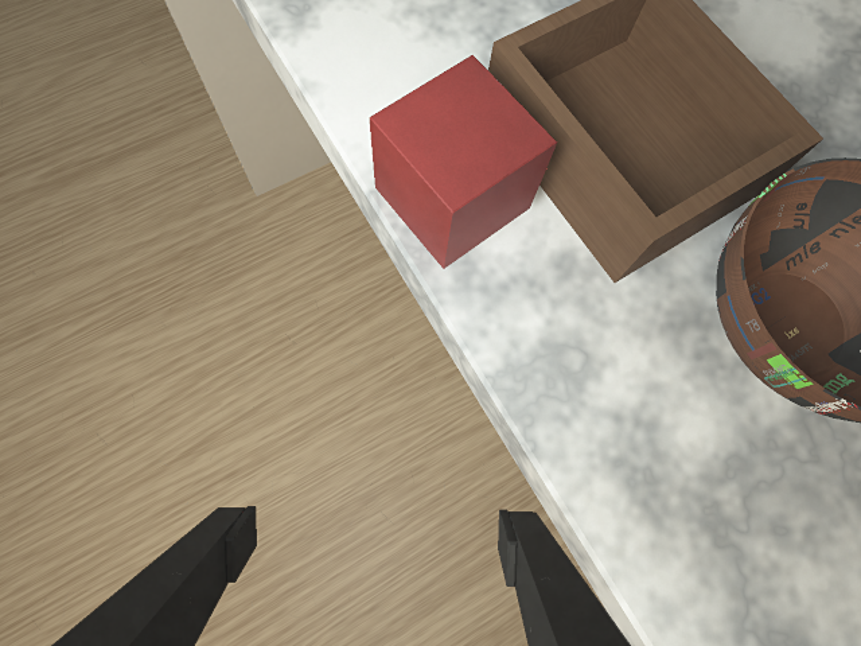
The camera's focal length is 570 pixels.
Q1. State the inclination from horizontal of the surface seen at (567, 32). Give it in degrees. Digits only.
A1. 90

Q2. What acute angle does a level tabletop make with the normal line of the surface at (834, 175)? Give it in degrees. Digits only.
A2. 5

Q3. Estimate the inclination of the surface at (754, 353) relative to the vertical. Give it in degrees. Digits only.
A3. 9

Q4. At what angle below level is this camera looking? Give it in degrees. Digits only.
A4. 72

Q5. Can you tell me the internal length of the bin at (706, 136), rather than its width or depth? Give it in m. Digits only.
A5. 0.090

